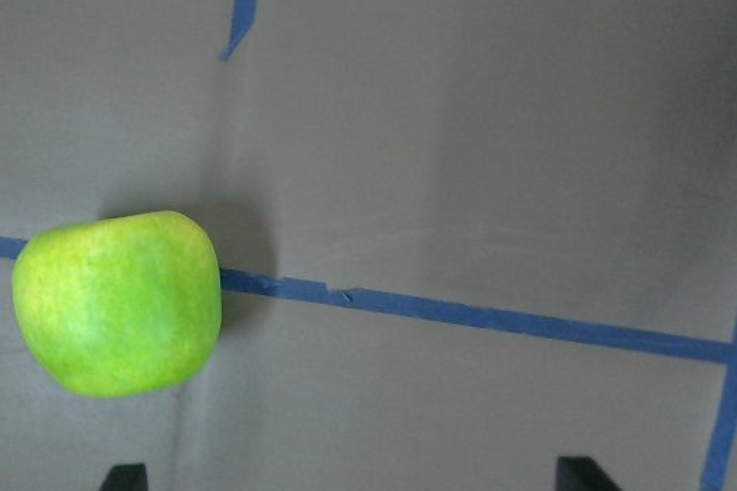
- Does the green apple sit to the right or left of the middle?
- Left
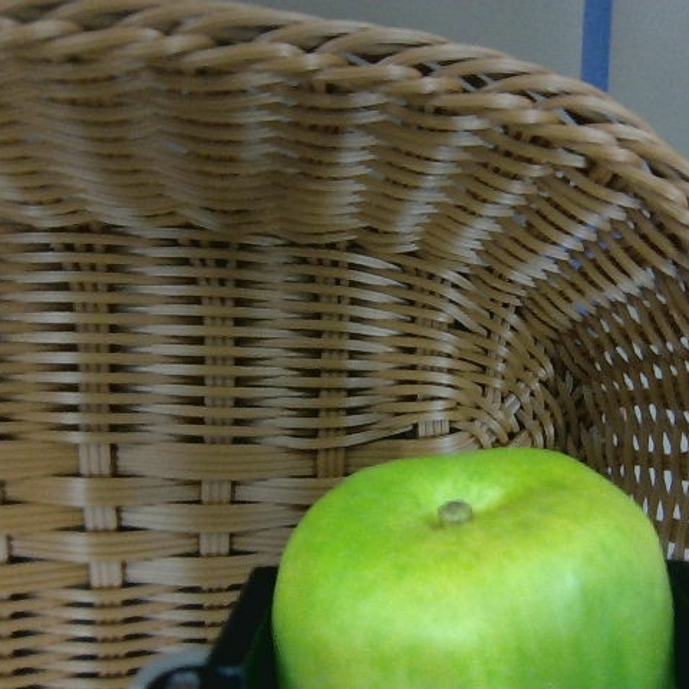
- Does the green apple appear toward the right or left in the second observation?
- Right
